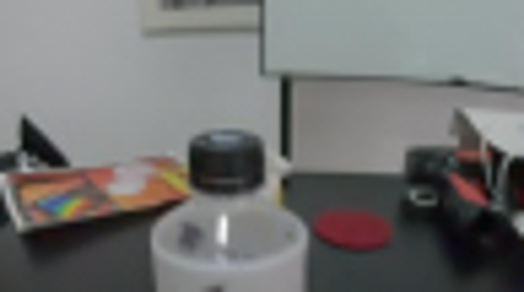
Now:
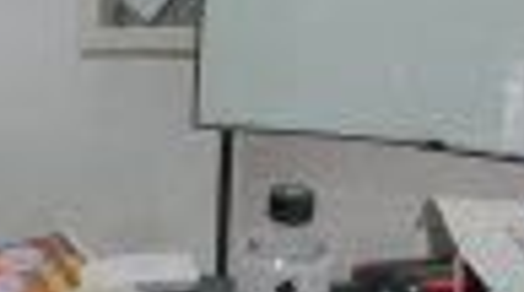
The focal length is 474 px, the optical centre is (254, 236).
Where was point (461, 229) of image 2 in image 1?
[483, 123]
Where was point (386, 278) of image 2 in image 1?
[431, 155]
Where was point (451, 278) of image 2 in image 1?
[479, 156]
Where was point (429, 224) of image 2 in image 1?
[459, 130]
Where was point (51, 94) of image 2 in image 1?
[117, 71]
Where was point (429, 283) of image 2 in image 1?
[464, 156]
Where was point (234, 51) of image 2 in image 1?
[292, 14]
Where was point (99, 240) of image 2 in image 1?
hidden
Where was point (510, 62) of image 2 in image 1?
[512, 14]
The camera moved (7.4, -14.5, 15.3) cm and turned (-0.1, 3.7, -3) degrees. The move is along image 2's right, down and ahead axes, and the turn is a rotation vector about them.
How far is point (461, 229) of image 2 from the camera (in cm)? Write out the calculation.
Same point in image 1: (483, 123)
Lens distortion: too large to triangulate
Depth by eye ≈ 51.9 cm
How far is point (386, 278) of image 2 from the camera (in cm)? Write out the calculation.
Same point in image 1: (431, 155)
Lens distortion: too large to triangulate
Depth by eye ≈ 47.2 cm
